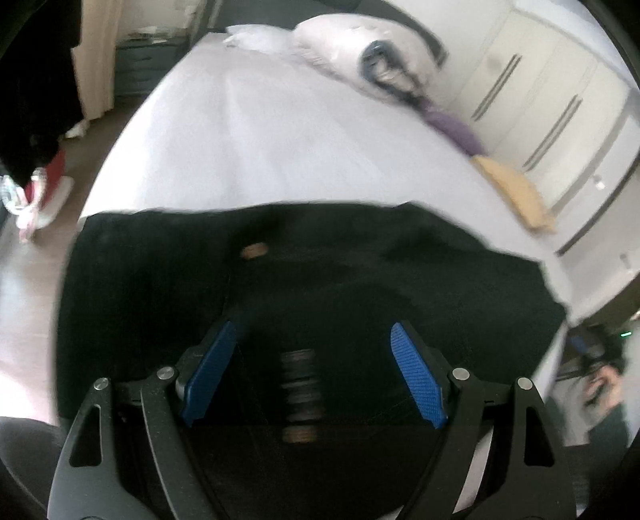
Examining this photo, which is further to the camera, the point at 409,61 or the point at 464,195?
the point at 409,61

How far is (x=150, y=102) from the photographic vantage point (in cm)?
34.5

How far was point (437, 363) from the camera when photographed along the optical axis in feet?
0.242

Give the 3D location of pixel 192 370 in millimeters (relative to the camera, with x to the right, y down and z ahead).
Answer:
(-39, 37, 67)

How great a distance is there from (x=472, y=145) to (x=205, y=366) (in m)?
1.297

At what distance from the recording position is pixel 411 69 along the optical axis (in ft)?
2.698

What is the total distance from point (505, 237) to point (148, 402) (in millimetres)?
768

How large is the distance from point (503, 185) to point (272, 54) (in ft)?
4.012

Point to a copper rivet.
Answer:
[254,251]

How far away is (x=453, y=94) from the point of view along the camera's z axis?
181.4 cm

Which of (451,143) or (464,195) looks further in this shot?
(451,143)

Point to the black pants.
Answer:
(304, 280)

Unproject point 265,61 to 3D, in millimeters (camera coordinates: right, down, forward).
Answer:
(-205, -845, 809)

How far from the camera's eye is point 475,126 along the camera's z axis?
6.039ft

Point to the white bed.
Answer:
(280,140)

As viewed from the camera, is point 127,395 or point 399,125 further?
point 399,125

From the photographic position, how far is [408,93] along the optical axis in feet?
3.105

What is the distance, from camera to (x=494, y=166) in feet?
2.709

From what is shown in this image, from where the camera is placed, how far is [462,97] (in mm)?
1829

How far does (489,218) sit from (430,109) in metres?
0.831
